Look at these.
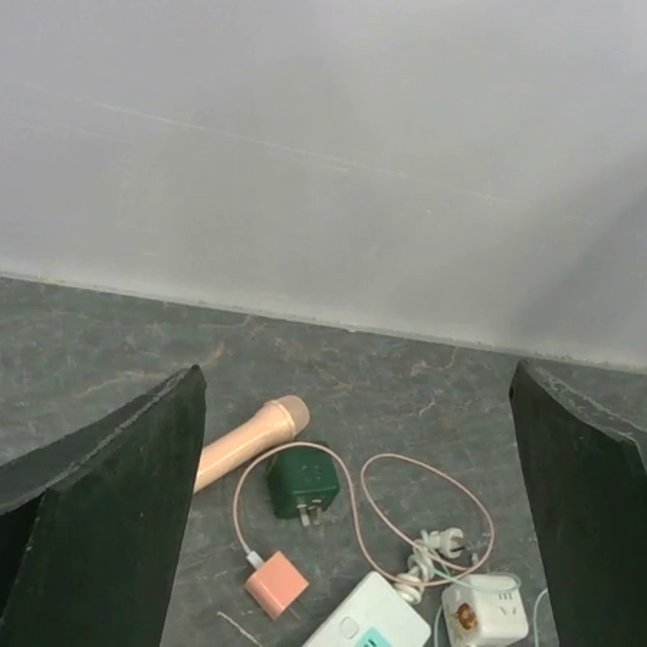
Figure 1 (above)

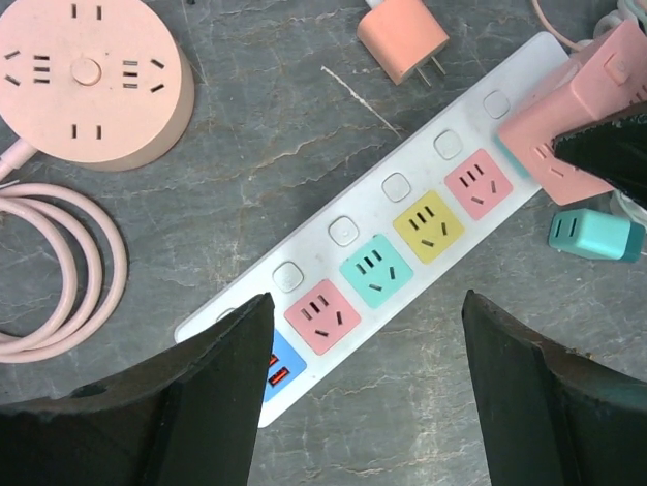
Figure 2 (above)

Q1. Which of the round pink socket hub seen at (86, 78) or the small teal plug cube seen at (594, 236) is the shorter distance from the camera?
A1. the round pink socket hub

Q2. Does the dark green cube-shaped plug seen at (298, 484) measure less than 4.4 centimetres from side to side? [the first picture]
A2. no

